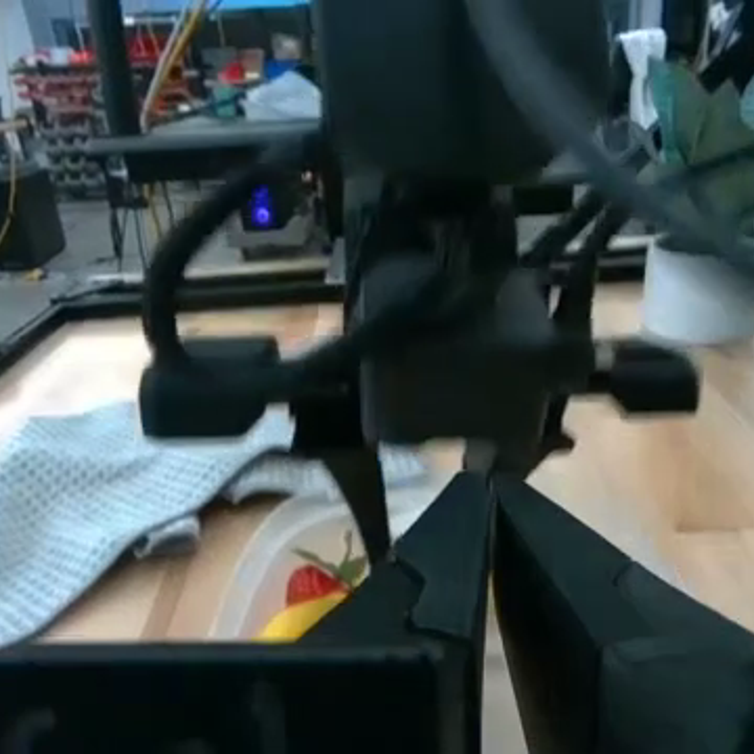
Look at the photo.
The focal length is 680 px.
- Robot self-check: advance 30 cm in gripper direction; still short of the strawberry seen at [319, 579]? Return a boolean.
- false
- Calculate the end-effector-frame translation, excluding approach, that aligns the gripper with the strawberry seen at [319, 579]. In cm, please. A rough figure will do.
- Jog 6 cm to the left and 12 cm down.
